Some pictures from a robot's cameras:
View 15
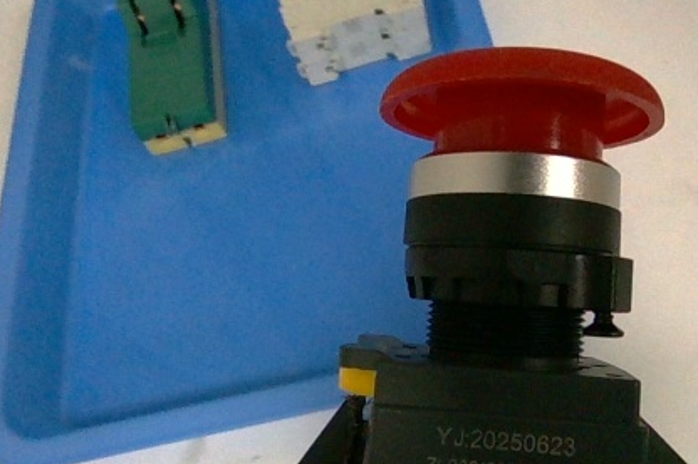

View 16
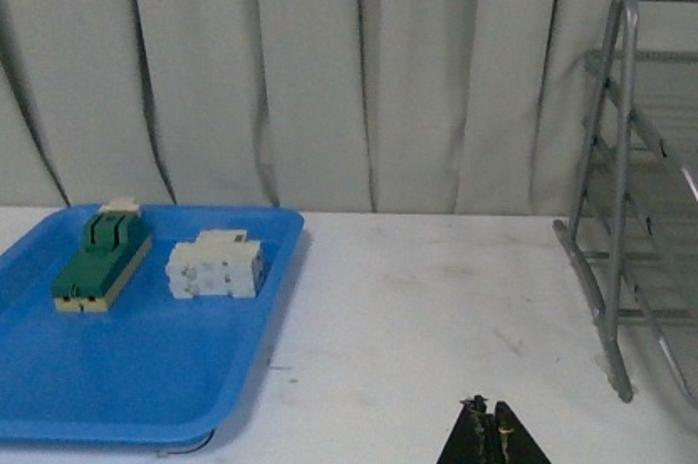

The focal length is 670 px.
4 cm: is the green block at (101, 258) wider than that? Yes
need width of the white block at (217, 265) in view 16 I'd estimate 8.3 cm.
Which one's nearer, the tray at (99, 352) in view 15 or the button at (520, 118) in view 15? It's the button.
